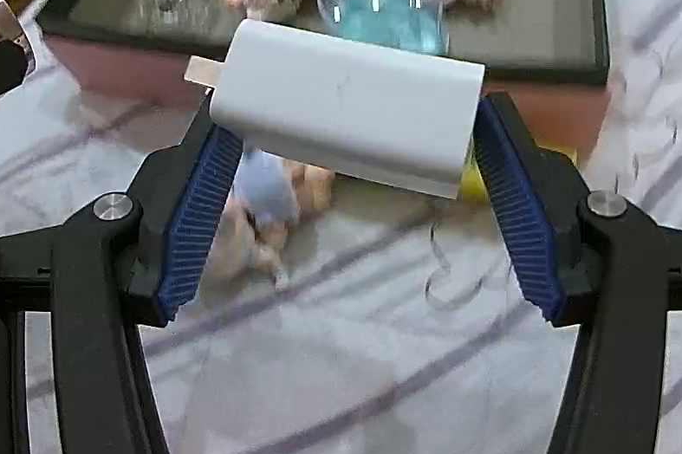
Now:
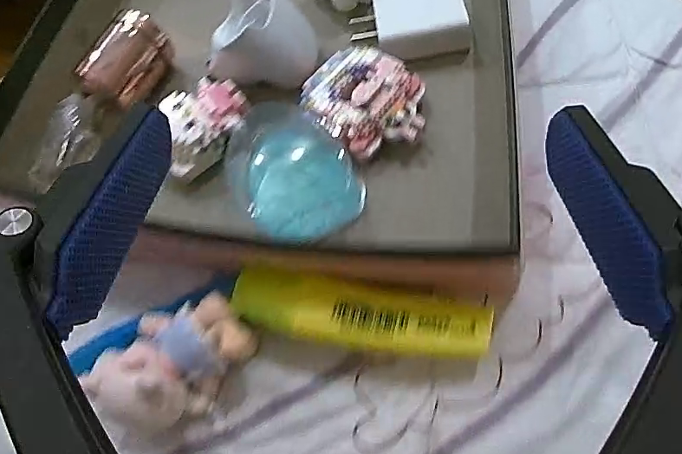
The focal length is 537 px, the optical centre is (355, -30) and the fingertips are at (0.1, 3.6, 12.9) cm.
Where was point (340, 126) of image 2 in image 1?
out of view
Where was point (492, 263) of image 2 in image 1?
[576, 92]
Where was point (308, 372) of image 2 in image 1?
[382, 224]
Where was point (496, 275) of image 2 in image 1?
[581, 110]
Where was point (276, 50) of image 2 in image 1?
out of view
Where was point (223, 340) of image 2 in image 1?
[300, 175]
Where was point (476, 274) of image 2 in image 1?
[559, 106]
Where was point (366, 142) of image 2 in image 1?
out of view
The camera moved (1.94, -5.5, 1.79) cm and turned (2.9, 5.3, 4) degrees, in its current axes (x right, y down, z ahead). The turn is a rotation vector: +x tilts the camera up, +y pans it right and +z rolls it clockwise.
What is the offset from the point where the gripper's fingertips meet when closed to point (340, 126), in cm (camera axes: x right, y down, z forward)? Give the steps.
In image 1: out of view, so can't triangulate
Depth ≈ 24.0 cm
Right of the camera ≈ -0.7 cm
Down from the camera ≈ 7.2 cm
Offset = (right, down, depth) - fingertips = (-0.7, 7.2, 24.0) - (0.1, 3.6, 12.9) = (-0.8, 3.6, 11.1) cm
Would closing now pinch that exact spot? no
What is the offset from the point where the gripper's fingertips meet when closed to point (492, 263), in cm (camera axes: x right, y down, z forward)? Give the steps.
In image 1: (576, 92)
Lens distortion: too large to triangulate
Depth ≈ 15.8 cm
Right of the camera ≈ 4.7 cm
Down from the camera ≈ 10.0 cm
Offset = (right, down, depth) - fingertips = (4.7, 10.0, 15.8) - (0.1, 3.6, 12.9) = (4.6, 6.4, 2.9) cm
Would closing now pinch that exact spot? no
